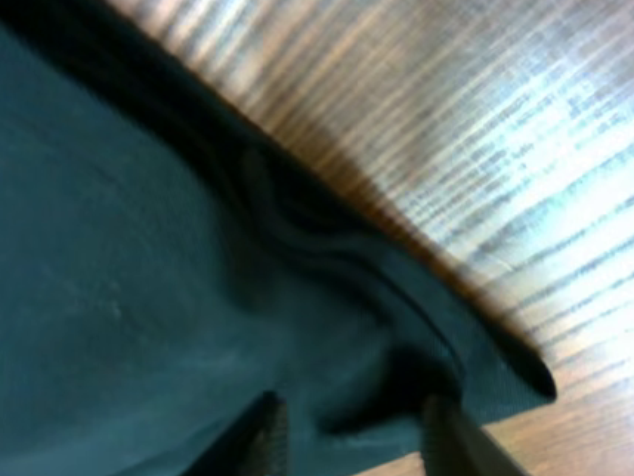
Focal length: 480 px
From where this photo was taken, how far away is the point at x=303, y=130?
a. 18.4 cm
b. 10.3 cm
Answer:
b
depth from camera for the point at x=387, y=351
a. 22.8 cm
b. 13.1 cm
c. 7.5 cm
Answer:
b
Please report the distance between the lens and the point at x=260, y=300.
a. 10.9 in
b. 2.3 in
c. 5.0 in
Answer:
c
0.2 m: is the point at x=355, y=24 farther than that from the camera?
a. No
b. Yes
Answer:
a
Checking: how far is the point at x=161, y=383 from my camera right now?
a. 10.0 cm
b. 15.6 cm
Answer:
b
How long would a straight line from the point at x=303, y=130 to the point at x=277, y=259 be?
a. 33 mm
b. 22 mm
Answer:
a
